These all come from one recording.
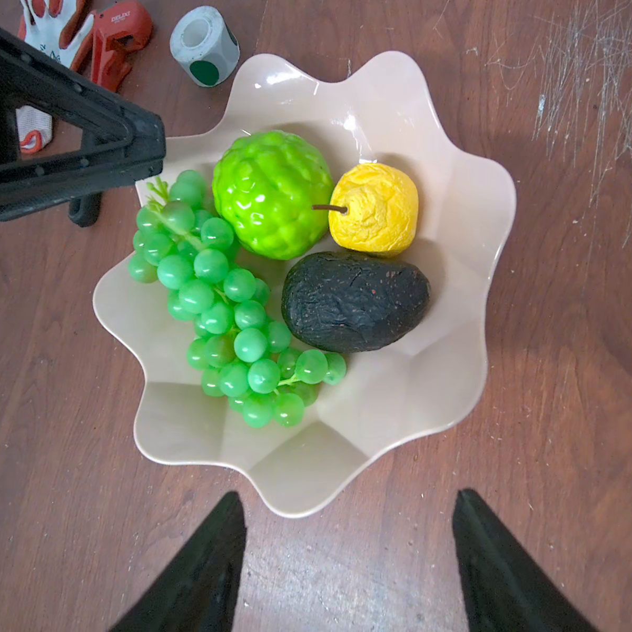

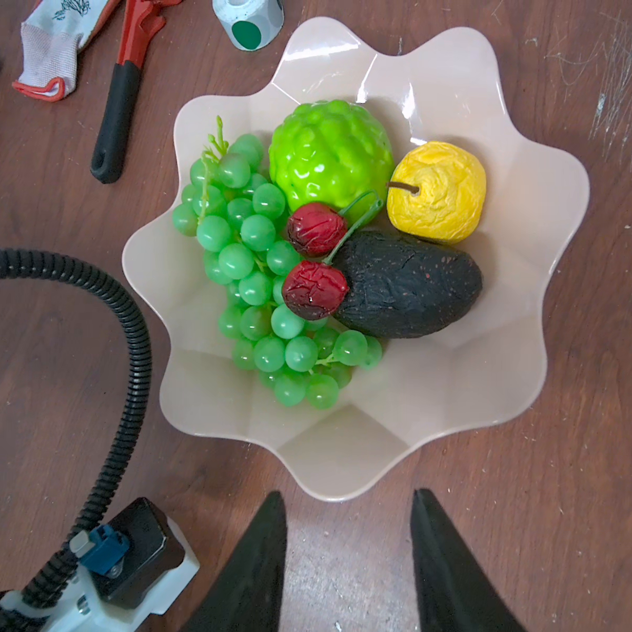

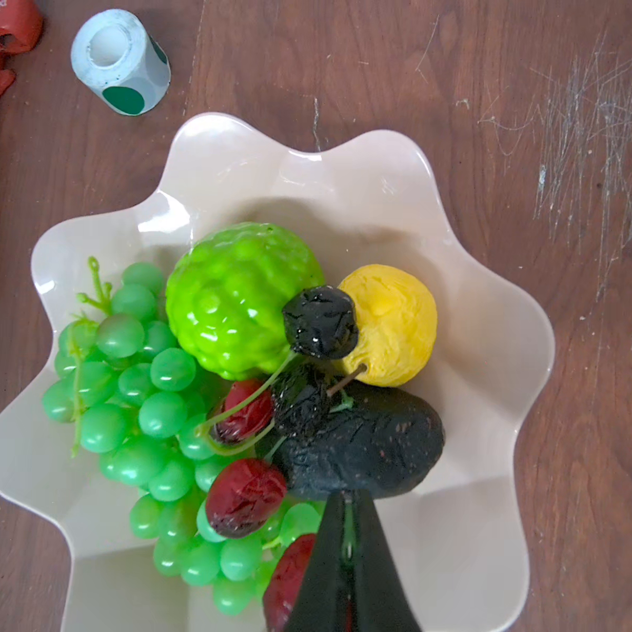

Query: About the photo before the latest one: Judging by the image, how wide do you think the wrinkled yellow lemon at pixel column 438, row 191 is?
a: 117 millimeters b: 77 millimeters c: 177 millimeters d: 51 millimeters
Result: d: 51 millimeters
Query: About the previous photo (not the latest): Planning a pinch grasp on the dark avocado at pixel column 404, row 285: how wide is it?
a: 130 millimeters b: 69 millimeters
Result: b: 69 millimeters
